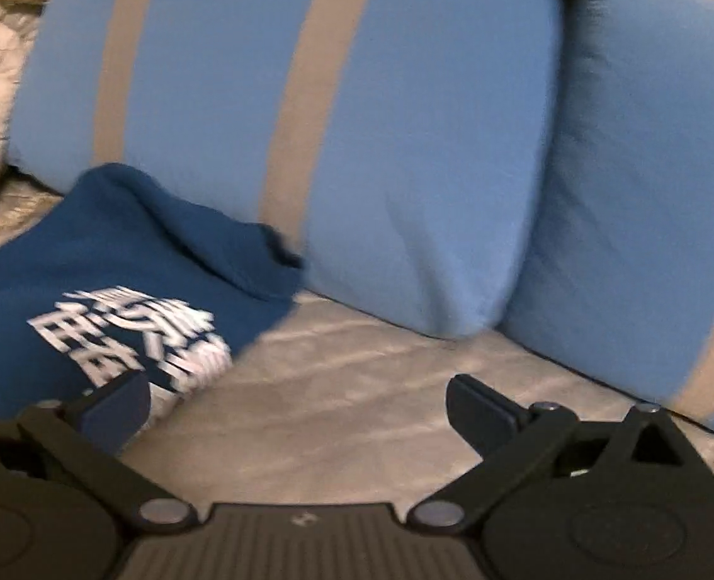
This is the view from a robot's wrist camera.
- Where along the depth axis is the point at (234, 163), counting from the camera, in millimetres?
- ~342 millimetres.
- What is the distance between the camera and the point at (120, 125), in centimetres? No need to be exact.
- ~36 centimetres.
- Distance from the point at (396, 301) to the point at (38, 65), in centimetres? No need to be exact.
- ~43 centimetres.
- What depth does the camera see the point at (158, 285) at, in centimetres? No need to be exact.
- ~33 centimetres.
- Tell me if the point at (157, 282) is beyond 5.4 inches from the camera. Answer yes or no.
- Yes.
